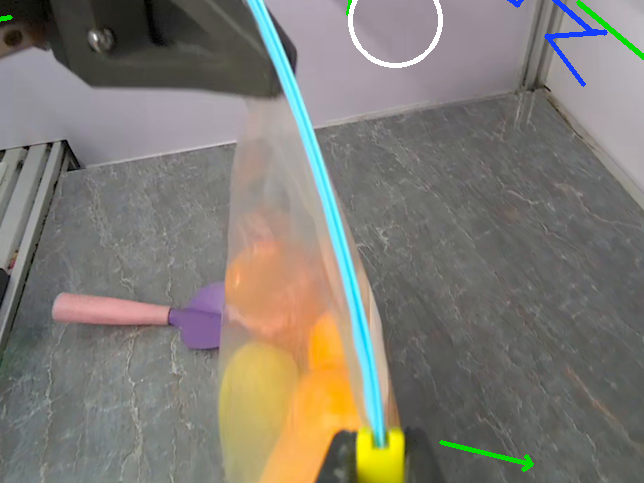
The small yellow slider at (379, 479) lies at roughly 8 cm from the camera.
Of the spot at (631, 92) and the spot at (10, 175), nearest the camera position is the spot at (631, 92).
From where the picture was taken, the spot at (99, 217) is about 61 cm away.
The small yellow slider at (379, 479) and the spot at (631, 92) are 64 cm apart.
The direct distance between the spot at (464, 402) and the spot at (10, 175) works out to 63 cm.
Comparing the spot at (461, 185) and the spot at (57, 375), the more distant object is the spot at (461, 185).
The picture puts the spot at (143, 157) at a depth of 74 cm.
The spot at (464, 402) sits 41 cm from the camera.
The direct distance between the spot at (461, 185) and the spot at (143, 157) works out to 47 cm.
